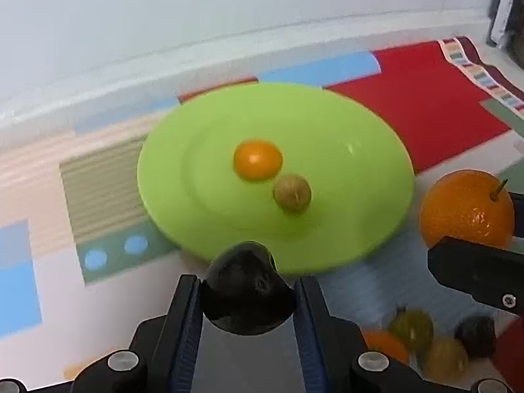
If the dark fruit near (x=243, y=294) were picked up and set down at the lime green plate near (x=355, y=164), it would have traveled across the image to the right.
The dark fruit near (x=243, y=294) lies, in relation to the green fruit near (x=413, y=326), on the left side of it in the image.
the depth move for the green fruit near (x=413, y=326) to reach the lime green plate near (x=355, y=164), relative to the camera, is farther
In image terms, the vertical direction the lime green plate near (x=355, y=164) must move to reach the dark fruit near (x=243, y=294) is down.
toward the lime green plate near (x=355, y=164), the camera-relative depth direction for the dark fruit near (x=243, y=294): farther
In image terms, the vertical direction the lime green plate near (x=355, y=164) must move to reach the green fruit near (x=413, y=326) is down.
